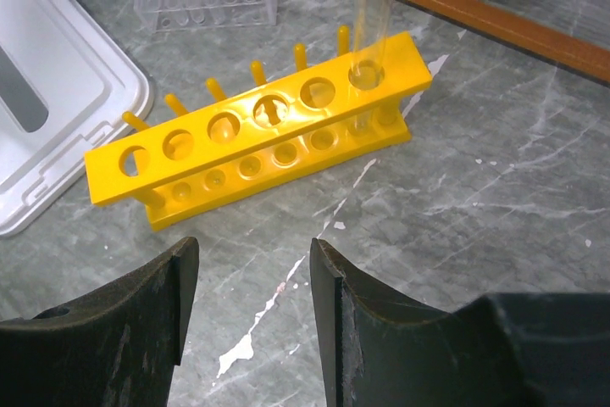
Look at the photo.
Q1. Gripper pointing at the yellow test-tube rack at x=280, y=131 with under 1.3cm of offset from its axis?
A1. No

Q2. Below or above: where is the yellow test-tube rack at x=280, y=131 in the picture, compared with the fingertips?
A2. Above

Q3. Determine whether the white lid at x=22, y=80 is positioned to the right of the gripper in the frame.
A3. No

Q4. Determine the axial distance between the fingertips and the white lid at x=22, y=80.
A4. Approximately 10.0in

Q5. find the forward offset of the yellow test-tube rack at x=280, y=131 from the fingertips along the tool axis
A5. Approximately 3.9in

